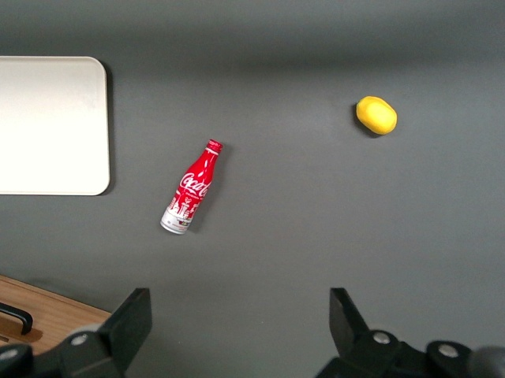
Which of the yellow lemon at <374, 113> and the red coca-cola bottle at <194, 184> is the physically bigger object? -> red coca-cola bottle
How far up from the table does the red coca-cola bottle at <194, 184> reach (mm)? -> 39
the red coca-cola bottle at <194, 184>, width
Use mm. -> 53
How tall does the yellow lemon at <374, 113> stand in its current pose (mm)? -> 39
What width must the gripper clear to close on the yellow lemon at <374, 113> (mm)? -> 55
